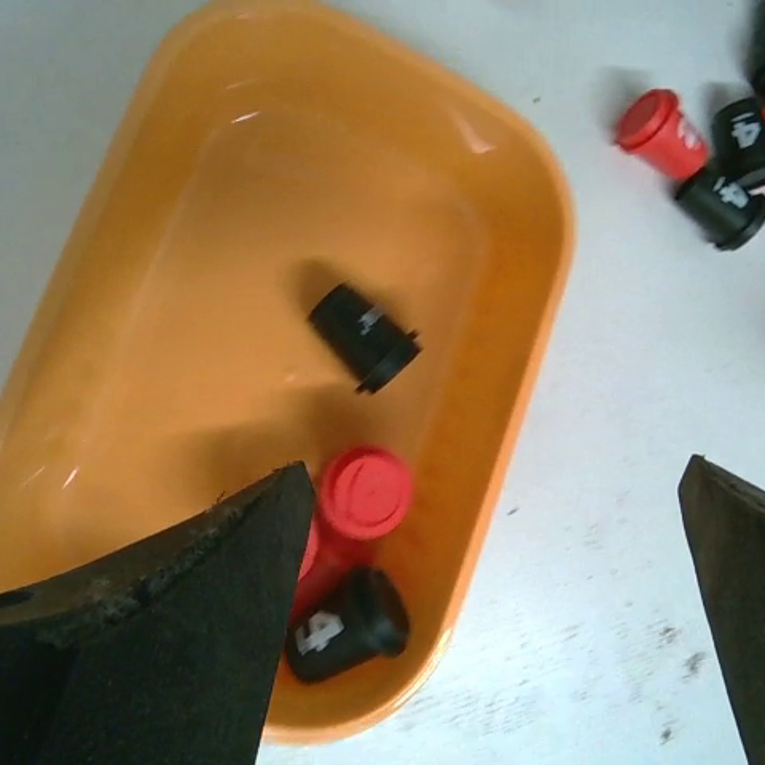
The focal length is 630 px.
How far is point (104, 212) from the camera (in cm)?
19.3
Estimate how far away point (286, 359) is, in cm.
27.0
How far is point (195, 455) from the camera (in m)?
0.26
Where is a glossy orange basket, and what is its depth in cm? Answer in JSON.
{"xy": [295, 155], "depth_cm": 27.0}
